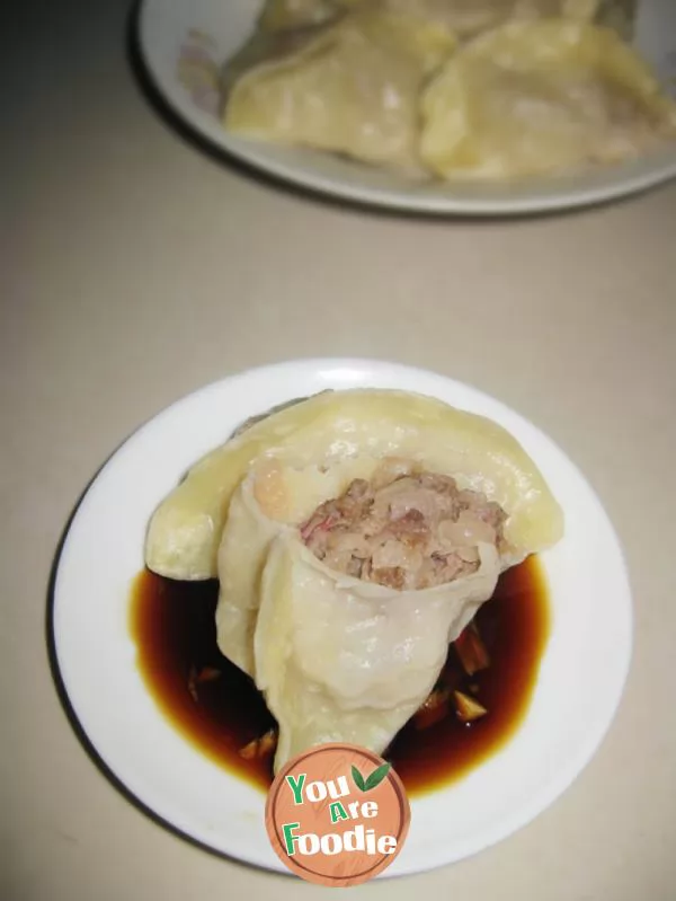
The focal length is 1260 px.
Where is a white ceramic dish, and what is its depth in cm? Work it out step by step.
Pixel: (238, 802)
Edge pixels: (58, 585), (621, 680)
Apparent size = √((621 − 58)² + (680 − 585)²) = 571 px
True size ≈ 13.8 cm
Distance from the camera = focal length × true size ÷ apparent size = 1260 × 13.8 ÷ 571 = 30.5 cm
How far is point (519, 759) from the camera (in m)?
0.29
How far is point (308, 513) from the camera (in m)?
0.32
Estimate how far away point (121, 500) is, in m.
0.33
